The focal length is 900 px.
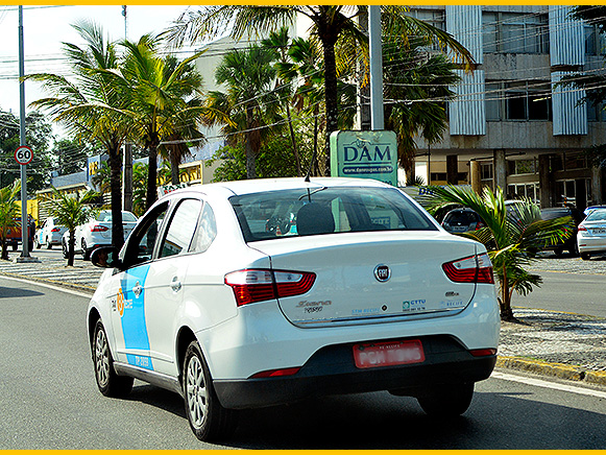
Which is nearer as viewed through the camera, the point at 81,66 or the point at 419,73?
the point at 81,66

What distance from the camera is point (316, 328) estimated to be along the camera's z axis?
5040 mm

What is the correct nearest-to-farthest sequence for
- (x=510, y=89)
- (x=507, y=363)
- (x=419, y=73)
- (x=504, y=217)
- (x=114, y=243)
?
(x=507, y=363)
(x=504, y=217)
(x=114, y=243)
(x=419, y=73)
(x=510, y=89)

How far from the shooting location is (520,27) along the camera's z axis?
4384 centimetres

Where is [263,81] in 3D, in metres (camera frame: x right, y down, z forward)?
(-1.86, -6.84, 42.21)

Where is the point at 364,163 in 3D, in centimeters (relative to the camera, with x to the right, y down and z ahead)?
(83, -86, 1208)

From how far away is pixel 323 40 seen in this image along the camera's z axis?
14213mm

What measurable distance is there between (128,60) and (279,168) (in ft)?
89.6

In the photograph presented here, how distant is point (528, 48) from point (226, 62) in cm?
1469

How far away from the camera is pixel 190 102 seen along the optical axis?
45471mm

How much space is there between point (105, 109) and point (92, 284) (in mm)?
5894

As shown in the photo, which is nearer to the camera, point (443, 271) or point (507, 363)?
point (443, 271)

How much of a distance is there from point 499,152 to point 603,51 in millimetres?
7228

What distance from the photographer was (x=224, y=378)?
512 cm

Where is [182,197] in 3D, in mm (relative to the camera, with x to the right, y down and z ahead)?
(-878, -216, 6511)

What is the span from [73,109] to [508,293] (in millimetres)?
15854

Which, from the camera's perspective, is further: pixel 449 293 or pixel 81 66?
pixel 81 66

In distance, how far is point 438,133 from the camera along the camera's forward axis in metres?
33.8

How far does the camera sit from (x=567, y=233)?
35.0 feet

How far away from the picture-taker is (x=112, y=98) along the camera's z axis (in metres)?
23.6

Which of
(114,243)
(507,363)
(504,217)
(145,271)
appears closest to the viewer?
(145,271)

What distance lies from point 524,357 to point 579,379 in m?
0.87

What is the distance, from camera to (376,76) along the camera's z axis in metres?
12.9
